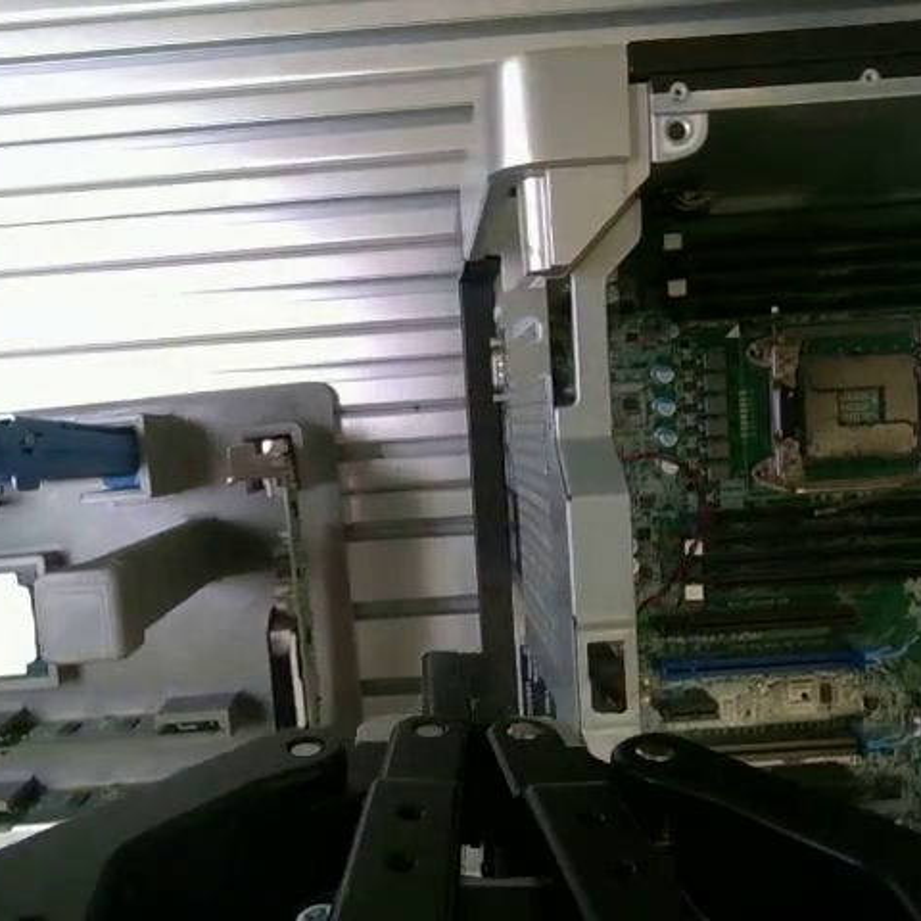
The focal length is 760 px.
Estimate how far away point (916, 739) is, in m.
0.352
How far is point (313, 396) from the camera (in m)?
0.369
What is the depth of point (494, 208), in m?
0.239
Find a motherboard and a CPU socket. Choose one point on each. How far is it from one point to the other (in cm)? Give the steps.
Motherboard: pixel (814, 359), depth ≈ 34.4 cm
CPU socket: pixel (856, 392), depth ≈ 34.4 cm
Gap across the image ≈ 2.5 cm
Depth gap = 34.4 - 34.4 = 0.0 cm
Total distance = √(gap across the image² + depth gap²) = √(2.5² + 0.0²) = 2.5 cm
